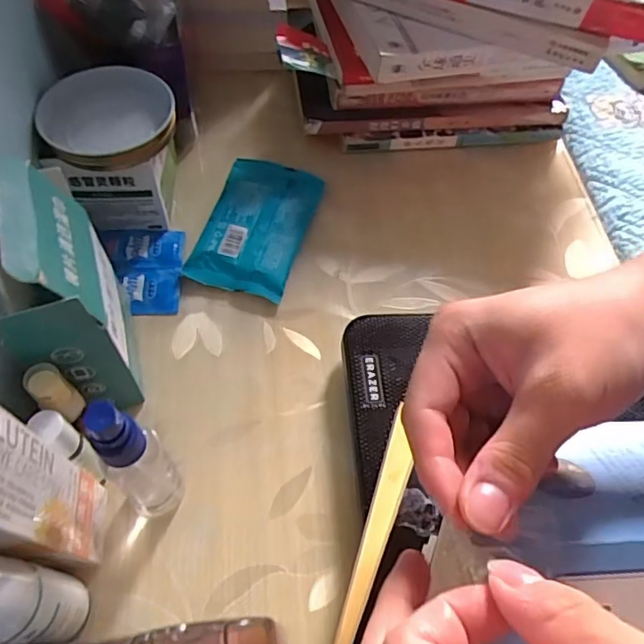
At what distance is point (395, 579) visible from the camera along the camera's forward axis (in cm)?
20.4

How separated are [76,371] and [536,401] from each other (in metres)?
0.24

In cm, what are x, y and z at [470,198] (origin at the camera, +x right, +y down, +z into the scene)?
(13.4, -11.1, 49.7)

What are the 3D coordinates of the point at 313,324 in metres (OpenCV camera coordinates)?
(-0.007, 0.002, 0.410)

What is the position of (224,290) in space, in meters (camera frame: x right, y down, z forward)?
(-0.075, -0.024, 0.416)

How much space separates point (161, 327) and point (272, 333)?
8.2cm

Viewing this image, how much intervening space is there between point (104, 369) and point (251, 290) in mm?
133

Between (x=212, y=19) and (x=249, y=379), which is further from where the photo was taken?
(x=212, y=19)

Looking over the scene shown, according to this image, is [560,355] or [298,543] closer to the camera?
[560,355]

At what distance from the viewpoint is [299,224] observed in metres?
0.44

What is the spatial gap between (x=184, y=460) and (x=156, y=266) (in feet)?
0.51

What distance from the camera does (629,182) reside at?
812 mm

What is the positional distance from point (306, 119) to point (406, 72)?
101 millimetres

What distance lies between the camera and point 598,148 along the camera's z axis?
0.86 m

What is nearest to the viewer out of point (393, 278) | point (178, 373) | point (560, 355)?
point (560, 355)

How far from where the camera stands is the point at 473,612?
17.4 cm

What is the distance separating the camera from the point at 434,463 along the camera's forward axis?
0.21 metres

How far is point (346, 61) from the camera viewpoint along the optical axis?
17.32 inches

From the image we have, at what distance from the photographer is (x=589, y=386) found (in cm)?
19.2

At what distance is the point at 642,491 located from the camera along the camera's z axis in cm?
24.5

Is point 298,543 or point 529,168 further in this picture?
point 529,168

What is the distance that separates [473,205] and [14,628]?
0.44 m

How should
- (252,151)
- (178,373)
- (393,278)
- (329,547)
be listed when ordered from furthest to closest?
(252,151) → (393,278) → (178,373) → (329,547)
